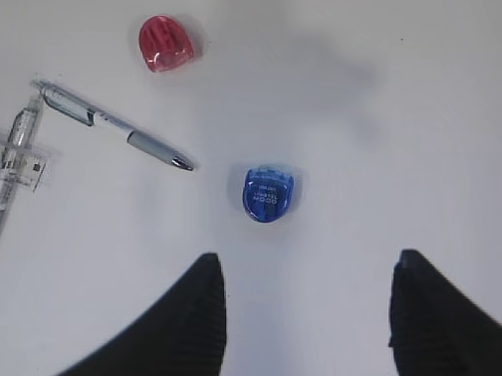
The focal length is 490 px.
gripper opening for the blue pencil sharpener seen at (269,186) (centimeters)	3.6
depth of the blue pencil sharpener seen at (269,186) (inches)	14.6
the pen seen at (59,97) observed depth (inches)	15.6
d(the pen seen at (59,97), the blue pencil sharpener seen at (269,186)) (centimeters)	18.6
